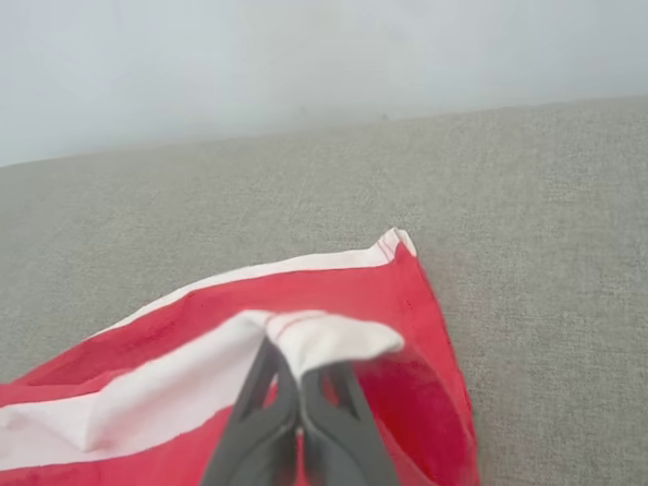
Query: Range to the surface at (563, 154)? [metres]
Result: 0.341
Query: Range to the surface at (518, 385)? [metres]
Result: 0.234
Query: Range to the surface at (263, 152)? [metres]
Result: 0.469
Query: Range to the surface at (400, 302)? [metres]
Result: 0.281
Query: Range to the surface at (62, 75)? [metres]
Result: 0.704
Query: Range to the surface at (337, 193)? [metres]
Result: 0.380
